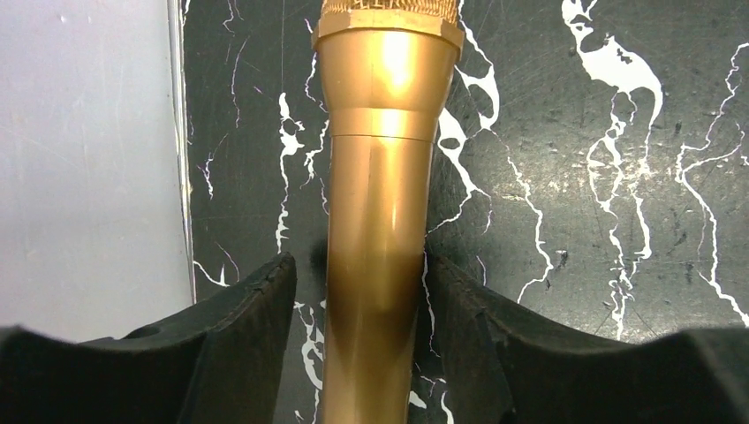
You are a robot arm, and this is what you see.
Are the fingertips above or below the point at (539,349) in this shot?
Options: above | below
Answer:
above
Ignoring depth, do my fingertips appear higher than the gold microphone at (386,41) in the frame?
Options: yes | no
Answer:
no
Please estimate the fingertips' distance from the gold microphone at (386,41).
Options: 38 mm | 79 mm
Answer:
79 mm
